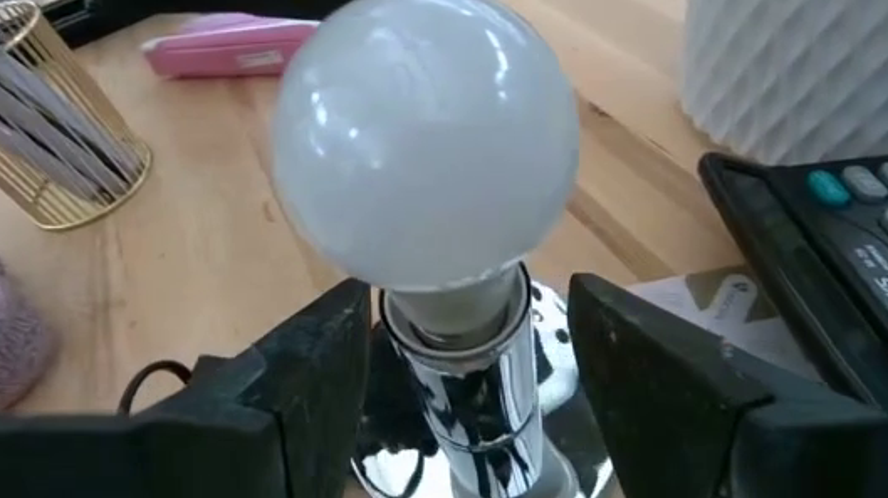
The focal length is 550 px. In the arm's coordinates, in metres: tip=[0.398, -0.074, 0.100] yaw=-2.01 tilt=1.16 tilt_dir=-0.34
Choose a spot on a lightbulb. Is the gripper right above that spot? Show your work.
Lightbulb: pixel (425, 131)
Spot straight below the gripper: (475, 309)
Offset right in the image ~ 0.001 m
Offset up in the image ~ -0.004 m
Image right, in the arm's axes = (cos(yaw), sin(yaw)) = (cos(-2.01), sin(-2.01)) = (-0.425, -0.905)
Image up, in the arm's axes = (-sin(yaw), cos(yaw)) = (0.905, -0.425)
Move = offset right * image right + offset up * image up = 0.001 * (-0.425, -0.905) + (-0.004) * (0.905, -0.425) = (-0.004, 0.001) m
New position = tip + move = (0.398, -0.074) + (-0.004, 0.001) = (0.394, -0.073) m
Distance to move = sqrt((-0.004)**2 + 0.001**2) = 0.004 m
Lined up (within 0.02 m)? 0.004 < 0.02, so yes
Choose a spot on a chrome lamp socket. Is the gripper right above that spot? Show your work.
Chrome lamp socket: pixel (465, 391)
Spot straight below the gripper: (475, 309)
Offset right in the image ~ -0.006 m
Offset up in the image ~ -0.007 m
Image right, in the arm's axes = (cos(yaw), sin(yaw)) = (cos(-2.01), sin(-2.01)) = (-0.425, -0.905)
Image up, in the arm's axes = (-sin(yaw), cos(yaw)) = (0.905, -0.425)
Move = offset right * image right + offset up * image up = -0.006 * (-0.425, -0.905) + (-0.007) * (0.905, -0.425) = (-0.004, 0.008) m
New position = tip + move = (0.398, -0.074) + (-0.004, 0.008) = (0.394, -0.066) m
Distance to move = sqrt((-0.004)**2 + 0.008**2) = 0.009 m
Lined up (within 0.02 m)? 0.009 < 0.02, so yes
